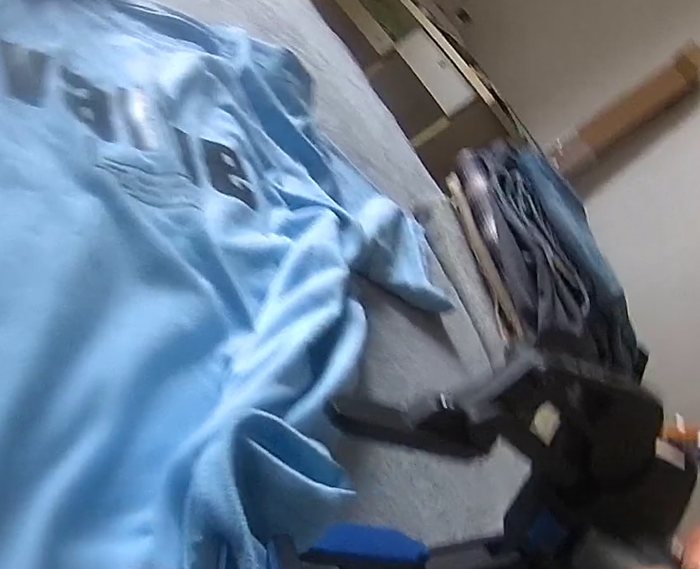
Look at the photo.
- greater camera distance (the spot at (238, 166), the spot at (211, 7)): spot at (211, 7)
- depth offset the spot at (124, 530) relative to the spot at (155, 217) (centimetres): -10
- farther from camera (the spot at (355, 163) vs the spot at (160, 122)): spot at (355, 163)
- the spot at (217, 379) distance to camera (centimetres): 23
